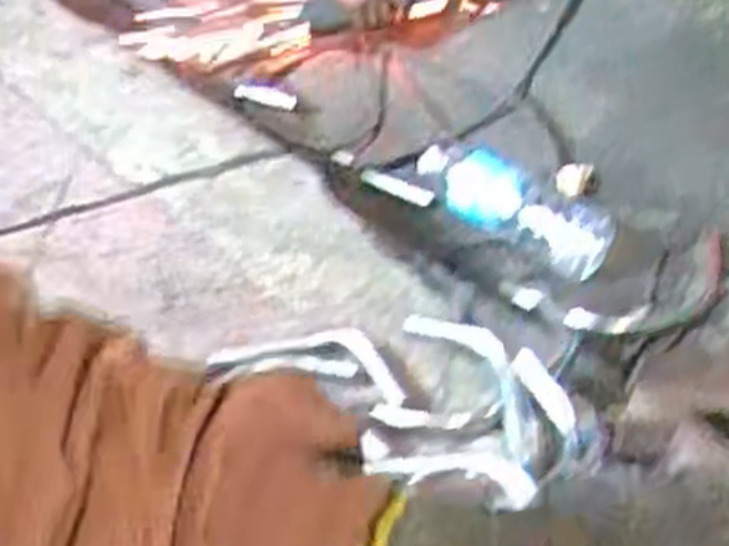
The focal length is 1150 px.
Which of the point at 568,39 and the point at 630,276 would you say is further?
the point at 568,39

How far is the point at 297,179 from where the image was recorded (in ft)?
4.100

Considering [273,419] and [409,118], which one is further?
[409,118]

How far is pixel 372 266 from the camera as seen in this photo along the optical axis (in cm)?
114.1

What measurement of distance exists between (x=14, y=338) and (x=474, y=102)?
1.354 metres

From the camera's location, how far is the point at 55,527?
0.314 m

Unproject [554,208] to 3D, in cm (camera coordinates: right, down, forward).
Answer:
(21.9, -7.4, 132.4)

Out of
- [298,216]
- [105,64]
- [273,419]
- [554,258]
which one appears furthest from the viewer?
[105,64]

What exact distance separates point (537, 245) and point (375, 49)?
57.5 centimetres

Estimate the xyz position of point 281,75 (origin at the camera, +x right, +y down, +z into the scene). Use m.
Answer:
(-0.126, -0.301, 1.768)

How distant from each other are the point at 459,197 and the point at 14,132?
1.731ft

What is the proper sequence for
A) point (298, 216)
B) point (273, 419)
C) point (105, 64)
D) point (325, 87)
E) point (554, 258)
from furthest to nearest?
point (325, 87) > point (105, 64) > point (554, 258) > point (298, 216) > point (273, 419)

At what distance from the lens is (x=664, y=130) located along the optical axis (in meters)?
1.566

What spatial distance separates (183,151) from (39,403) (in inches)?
42.13

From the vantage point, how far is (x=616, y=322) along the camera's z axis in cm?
124.0

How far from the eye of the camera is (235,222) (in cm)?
118.0

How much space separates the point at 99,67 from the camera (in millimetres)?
1521

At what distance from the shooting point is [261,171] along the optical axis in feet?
4.151

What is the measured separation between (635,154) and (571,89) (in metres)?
0.134

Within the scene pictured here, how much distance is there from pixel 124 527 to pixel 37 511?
26 mm

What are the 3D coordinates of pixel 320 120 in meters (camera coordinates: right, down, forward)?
(-0.064, -0.228, 1.723)

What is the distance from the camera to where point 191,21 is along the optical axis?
1779 millimetres

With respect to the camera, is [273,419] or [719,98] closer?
[273,419]
